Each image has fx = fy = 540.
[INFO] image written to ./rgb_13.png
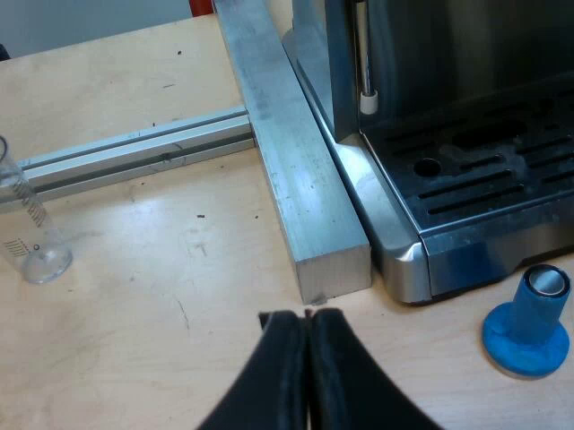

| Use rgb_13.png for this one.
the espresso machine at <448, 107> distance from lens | 42.9 centimetres |
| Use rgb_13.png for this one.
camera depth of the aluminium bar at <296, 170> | 40.4 centimetres |
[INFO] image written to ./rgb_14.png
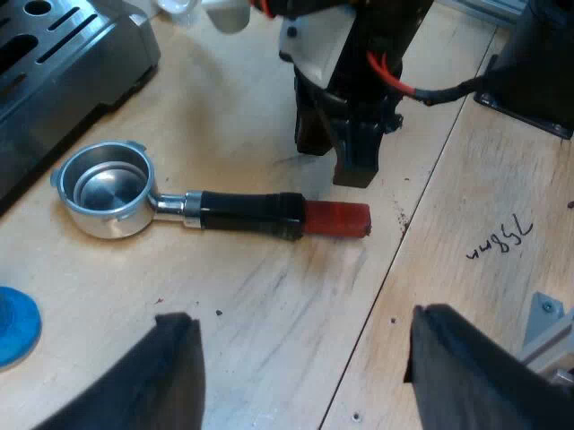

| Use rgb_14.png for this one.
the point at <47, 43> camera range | 38.7 centimetres |
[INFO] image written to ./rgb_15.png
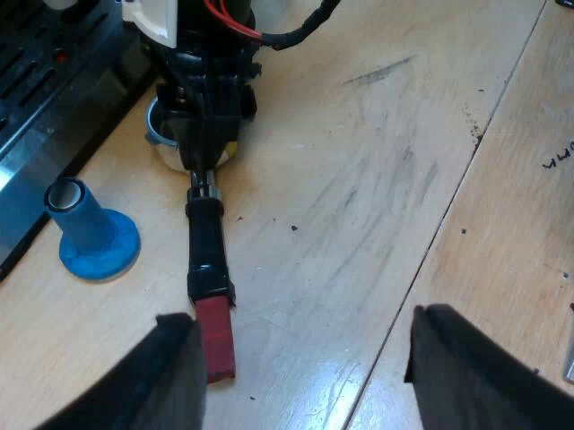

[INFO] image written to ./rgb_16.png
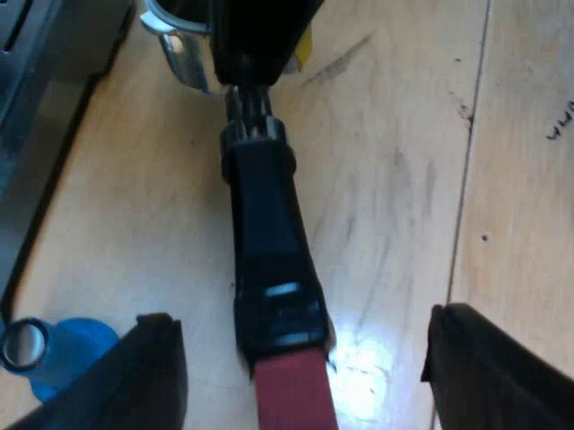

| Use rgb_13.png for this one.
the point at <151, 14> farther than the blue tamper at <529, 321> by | 52.2 centimetres |
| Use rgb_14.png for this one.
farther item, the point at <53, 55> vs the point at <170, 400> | the point at <53, 55> |
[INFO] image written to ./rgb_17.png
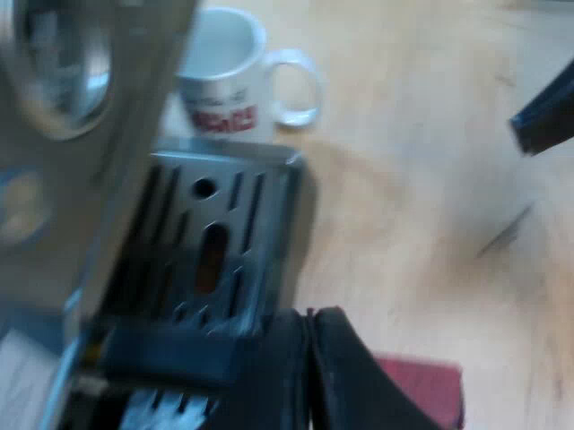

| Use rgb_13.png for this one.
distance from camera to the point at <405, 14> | 36.9 centimetres |
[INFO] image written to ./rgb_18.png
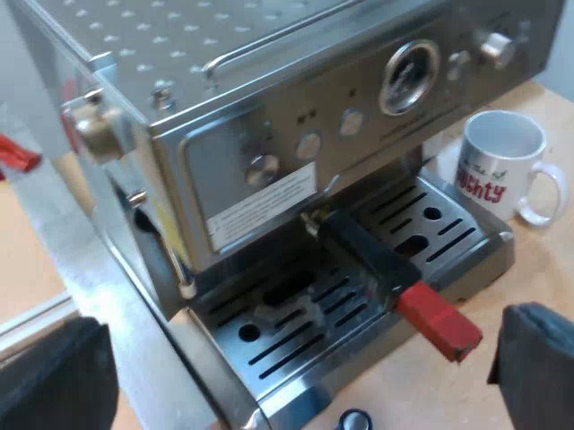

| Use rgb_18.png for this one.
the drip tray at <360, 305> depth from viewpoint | 47.7 centimetres |
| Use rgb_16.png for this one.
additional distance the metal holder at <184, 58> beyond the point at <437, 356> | 8.4 centimetres |
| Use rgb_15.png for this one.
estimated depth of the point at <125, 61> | 38.9 centimetres |
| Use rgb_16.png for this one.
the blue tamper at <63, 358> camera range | 25.3 centimetres |
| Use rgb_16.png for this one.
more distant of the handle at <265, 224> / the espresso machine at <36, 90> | the espresso machine |
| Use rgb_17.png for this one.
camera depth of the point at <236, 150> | 40.6 centimetres |
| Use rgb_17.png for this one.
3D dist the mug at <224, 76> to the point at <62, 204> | 27.6 centimetres |
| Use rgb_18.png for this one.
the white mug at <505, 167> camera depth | 54.3 centimetres |
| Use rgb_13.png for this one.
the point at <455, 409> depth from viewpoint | 32.4 centimetres |
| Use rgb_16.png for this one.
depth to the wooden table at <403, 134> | 35.5 centimetres |
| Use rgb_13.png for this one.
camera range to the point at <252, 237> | 43.1 centimetres |
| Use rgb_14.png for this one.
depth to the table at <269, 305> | 35.7 centimetres |
